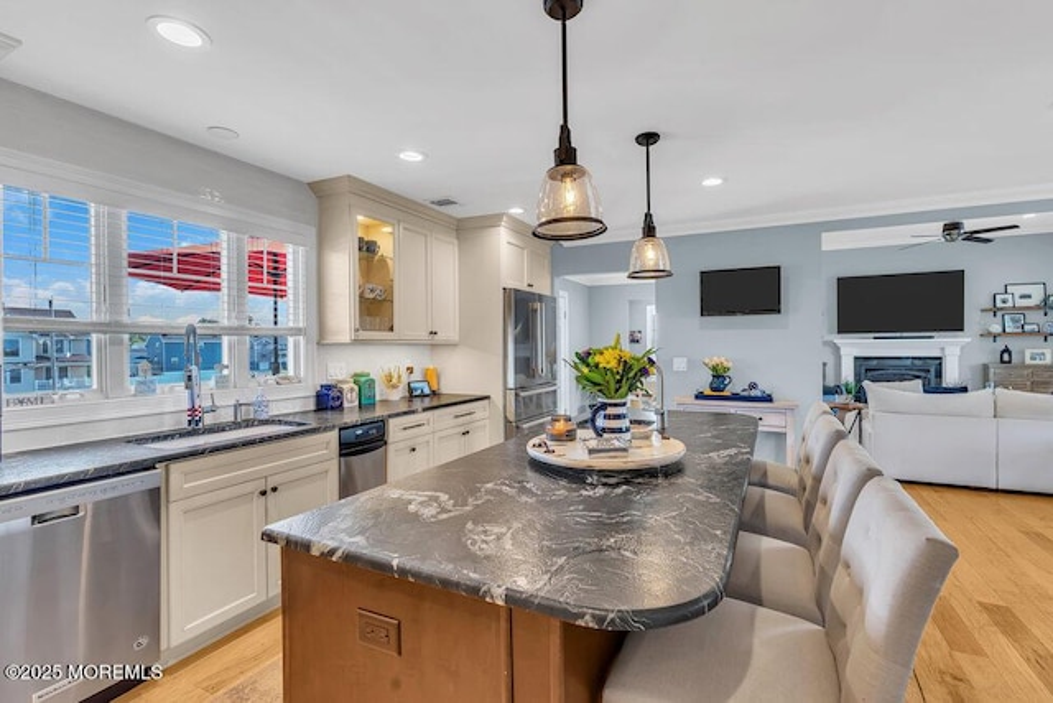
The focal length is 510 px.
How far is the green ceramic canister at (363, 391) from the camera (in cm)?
371.1
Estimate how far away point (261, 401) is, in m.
3.01
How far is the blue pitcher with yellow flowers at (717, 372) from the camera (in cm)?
464.1
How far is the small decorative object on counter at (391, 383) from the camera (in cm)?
400.4
